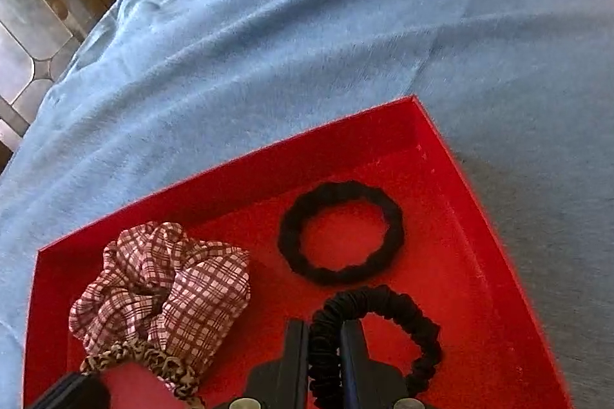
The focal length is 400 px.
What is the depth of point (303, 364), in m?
0.099
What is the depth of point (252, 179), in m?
0.197
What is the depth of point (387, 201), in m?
0.180
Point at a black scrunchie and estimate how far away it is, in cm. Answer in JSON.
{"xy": [330, 194], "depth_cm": 19.2}
